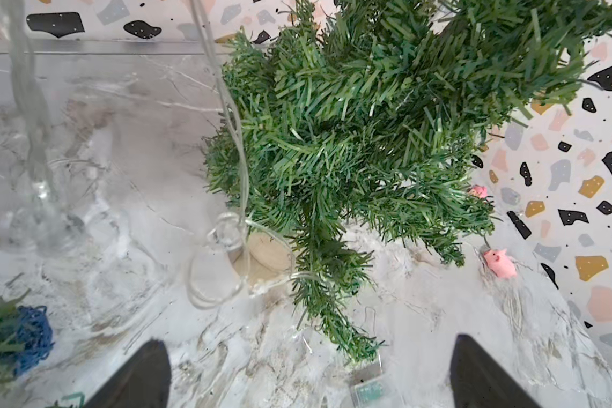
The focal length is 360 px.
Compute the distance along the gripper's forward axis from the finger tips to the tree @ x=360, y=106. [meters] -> Approximately 0.147 m.
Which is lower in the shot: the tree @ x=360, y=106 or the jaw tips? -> In the shot, the jaw tips appear lower than the tree @ x=360, y=106.
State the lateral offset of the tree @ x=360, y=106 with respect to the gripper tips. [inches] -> My estimate is 1.2 in right.
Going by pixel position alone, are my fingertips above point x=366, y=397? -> Yes.
